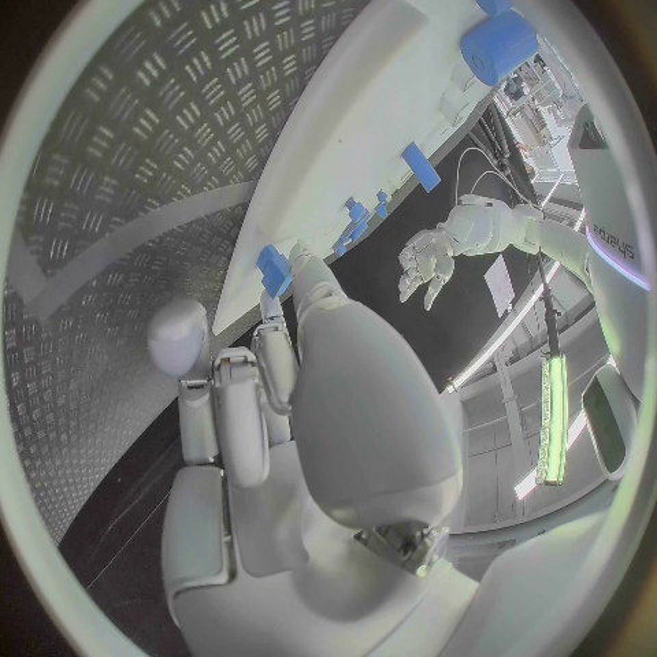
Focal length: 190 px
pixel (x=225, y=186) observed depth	2.5 inches
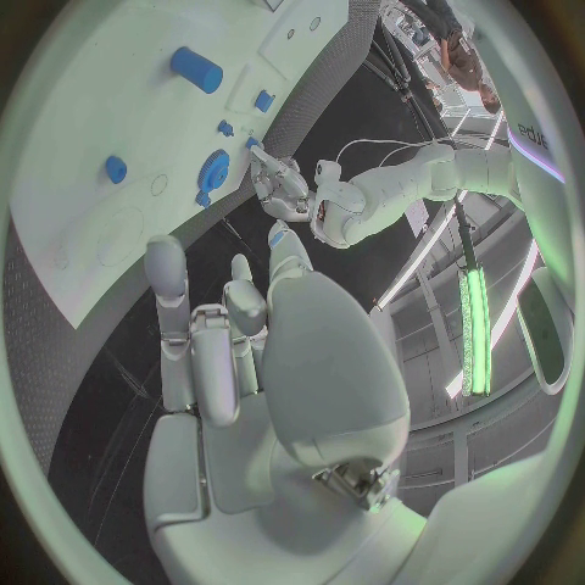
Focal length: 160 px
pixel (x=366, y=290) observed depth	47.3 inches
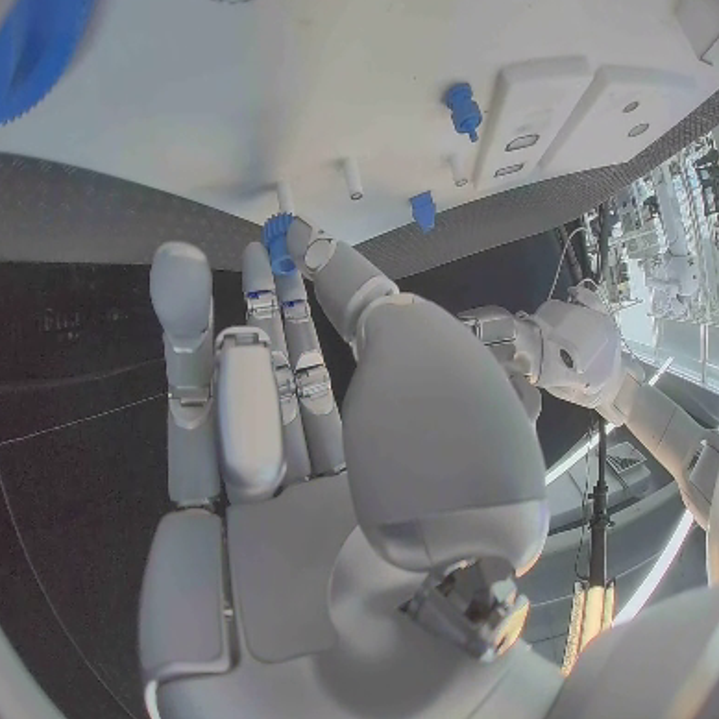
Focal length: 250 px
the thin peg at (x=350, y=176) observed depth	4.9 inches
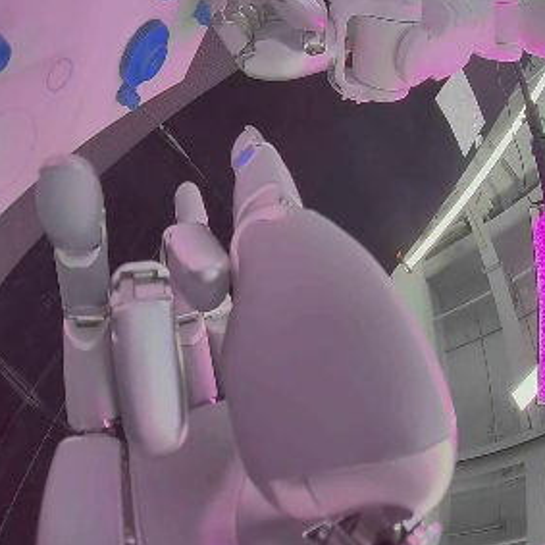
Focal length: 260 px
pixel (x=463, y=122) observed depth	38.3 inches
